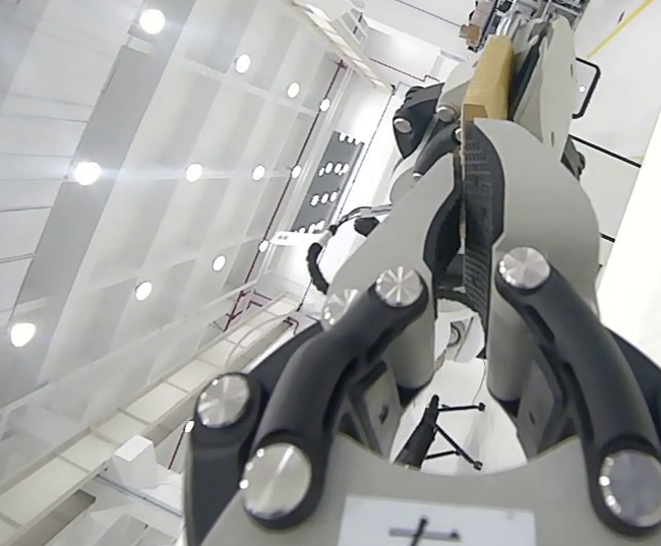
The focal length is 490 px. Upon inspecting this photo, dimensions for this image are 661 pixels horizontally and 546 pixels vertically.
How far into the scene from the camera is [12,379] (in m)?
4.36

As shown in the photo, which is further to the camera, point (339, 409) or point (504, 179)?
point (504, 179)

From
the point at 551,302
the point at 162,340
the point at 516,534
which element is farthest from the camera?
the point at 162,340

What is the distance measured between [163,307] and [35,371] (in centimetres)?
141.5

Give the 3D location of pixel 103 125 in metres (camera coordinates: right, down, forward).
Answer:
(-1.708, -1.114, 3.887)

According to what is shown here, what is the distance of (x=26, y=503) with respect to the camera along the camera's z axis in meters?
4.42

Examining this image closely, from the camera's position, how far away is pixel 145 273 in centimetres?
513.4

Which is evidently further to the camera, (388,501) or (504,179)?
(504,179)

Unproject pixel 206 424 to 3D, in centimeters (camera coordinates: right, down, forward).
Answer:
(-1.7, 2.1, 7.9)

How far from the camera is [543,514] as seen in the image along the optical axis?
58 millimetres

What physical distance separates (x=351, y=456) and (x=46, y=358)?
5.06 metres

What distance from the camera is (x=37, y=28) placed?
3.03 metres

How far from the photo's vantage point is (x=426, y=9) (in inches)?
174.75

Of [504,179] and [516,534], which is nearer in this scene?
[516,534]

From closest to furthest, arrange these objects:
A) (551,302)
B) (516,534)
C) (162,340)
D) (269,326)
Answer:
(516,534), (551,302), (162,340), (269,326)

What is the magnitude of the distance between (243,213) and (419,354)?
6.31m

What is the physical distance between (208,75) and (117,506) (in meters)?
3.77

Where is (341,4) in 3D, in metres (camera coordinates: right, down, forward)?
(0.065, -2.666, 4.539)

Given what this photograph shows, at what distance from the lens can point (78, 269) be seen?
437.9 centimetres

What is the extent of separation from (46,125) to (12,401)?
220.9 centimetres

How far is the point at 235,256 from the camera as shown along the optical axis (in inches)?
257.50

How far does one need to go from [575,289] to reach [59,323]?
16.191 feet

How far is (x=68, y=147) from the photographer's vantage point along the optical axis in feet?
12.16
